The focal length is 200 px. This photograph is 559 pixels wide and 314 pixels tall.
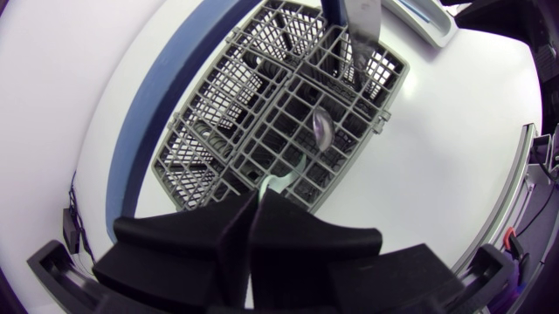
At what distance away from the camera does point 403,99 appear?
0.225 metres

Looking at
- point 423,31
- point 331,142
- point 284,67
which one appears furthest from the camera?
point 423,31

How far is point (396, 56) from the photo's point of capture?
12.5cm

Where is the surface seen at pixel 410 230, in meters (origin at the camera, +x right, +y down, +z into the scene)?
(0.193, 0.123, 0.205)

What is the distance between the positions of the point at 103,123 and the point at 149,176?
0.914ft

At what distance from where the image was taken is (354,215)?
9.11 inches

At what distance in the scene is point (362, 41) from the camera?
10.2cm

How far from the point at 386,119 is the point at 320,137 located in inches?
2.10

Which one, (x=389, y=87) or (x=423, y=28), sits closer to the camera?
(x=389, y=87)

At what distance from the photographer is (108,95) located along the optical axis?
1.367 feet

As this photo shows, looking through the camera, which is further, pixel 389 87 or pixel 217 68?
pixel 217 68

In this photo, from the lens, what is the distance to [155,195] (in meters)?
0.324

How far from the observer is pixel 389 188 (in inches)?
8.73

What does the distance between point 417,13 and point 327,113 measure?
0.314m

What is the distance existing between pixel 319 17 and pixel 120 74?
0.532 meters

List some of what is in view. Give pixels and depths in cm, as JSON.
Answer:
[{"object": "spoon", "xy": [319, 131], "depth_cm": 12.0}]

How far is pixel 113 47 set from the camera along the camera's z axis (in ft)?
1.253

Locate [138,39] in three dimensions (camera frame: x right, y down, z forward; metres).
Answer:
(-0.367, -0.284, 0.401)
